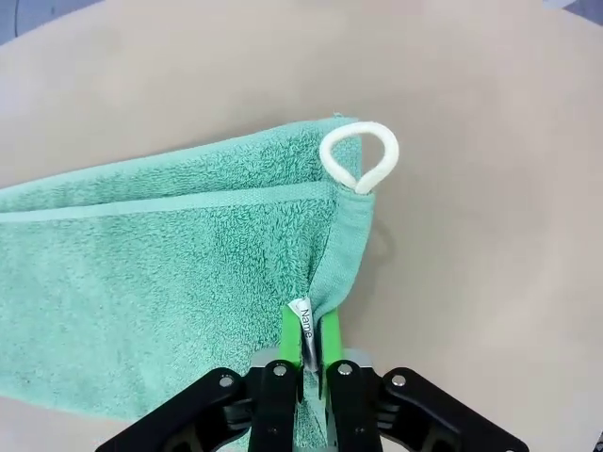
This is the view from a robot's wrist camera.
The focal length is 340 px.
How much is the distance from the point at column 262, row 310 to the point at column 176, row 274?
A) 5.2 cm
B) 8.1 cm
A
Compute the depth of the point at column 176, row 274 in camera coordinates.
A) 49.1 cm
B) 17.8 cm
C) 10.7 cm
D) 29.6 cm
B
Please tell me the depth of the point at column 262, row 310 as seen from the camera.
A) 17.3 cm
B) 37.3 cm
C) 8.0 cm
A
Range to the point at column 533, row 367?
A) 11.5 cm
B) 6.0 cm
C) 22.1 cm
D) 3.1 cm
C
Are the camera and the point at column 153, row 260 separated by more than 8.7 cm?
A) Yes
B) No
A
